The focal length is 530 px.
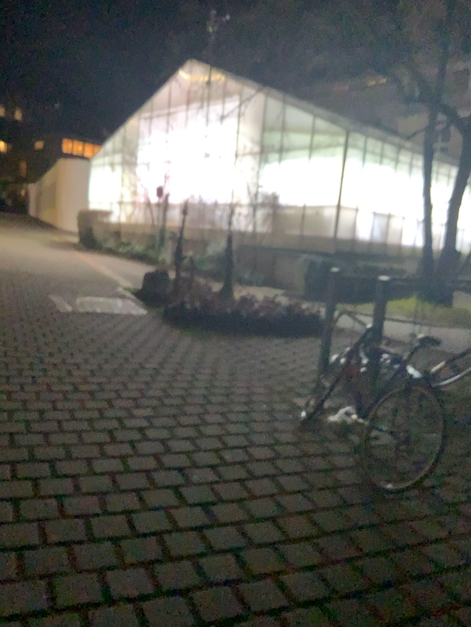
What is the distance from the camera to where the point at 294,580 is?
2227 millimetres

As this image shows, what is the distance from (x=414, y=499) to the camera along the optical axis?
305 cm

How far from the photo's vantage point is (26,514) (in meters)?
2.43

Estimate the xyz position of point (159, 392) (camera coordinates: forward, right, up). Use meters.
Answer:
(4.36, -0.62, -0.70)

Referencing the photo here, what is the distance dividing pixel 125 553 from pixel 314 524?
0.96 meters

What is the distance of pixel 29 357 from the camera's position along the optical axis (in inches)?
188

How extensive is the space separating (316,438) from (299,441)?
0.50ft

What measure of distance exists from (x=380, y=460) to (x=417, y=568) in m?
1.11

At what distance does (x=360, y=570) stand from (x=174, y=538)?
2.76 feet

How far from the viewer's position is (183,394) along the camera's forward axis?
4.38 m

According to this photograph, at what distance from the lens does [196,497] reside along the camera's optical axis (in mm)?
2770

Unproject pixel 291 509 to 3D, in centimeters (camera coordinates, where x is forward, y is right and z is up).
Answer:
(278, 30, -106)

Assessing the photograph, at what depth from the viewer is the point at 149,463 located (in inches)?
121

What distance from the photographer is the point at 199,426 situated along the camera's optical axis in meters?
3.74

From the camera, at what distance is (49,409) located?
369cm

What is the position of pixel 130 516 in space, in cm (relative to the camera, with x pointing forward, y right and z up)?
(251, -50, -100)
